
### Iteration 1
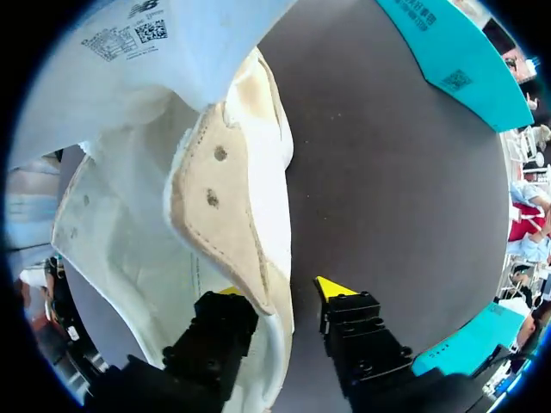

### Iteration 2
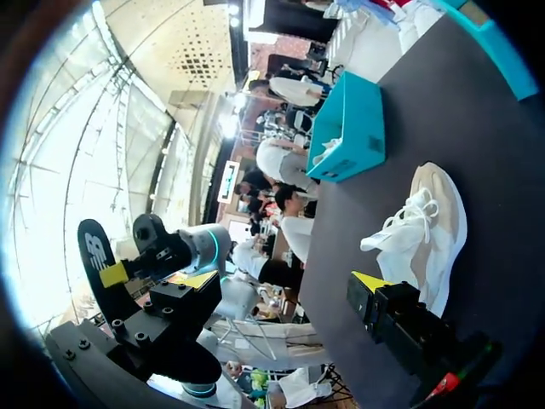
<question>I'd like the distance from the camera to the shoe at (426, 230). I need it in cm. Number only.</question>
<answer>17.6</answer>
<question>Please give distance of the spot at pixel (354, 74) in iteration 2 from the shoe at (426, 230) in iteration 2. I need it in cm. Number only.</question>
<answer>53.7</answer>

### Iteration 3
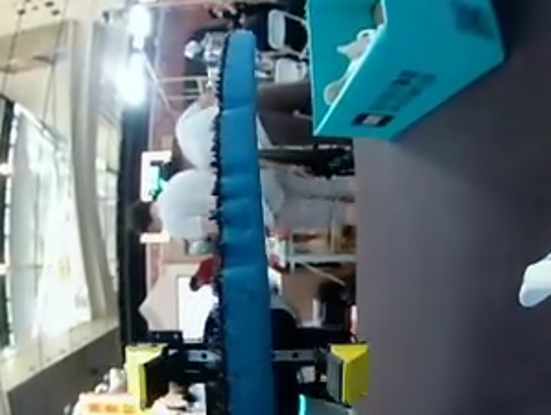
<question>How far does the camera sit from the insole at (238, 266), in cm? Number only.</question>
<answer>7.5</answer>
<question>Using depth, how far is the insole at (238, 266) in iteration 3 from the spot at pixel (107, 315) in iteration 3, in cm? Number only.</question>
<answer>791.8</answer>
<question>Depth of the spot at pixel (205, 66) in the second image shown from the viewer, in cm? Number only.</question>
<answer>424.1</answer>

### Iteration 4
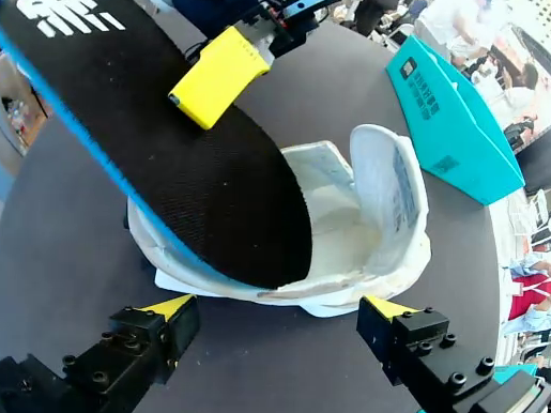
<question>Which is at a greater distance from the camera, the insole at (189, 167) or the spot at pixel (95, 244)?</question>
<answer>spot at pixel (95, 244)</answer>
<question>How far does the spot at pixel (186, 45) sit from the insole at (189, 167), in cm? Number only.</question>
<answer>41.1</answer>
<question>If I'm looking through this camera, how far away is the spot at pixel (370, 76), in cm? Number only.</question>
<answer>43.3</answer>
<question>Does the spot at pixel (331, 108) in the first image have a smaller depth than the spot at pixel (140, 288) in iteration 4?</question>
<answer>yes</answer>
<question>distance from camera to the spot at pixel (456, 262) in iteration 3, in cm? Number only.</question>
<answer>46.0</answer>
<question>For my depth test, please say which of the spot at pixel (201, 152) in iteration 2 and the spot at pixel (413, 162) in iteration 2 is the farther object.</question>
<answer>spot at pixel (201, 152) in iteration 2</answer>
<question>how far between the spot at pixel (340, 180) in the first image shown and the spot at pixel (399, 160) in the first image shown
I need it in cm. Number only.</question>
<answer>6.9</answer>
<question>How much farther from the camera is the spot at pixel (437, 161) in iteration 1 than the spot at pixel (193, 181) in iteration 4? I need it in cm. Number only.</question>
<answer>7.6</answer>
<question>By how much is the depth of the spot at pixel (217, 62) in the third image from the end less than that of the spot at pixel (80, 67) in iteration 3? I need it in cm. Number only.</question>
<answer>147.7</answer>
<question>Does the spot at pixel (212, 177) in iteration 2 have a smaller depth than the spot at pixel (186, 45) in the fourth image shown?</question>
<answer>no</answer>
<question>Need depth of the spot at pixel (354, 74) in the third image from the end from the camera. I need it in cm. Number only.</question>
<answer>43.2</answer>
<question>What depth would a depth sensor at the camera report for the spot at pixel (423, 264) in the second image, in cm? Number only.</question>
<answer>16.8</answer>
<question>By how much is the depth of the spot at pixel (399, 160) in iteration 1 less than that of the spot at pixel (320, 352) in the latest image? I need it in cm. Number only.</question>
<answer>4.3</answer>
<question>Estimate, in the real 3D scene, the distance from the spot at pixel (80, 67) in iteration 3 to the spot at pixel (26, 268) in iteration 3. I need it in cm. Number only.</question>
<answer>348.7</answer>
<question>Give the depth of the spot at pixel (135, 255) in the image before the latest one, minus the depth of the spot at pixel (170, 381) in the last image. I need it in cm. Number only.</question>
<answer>706.7</answer>
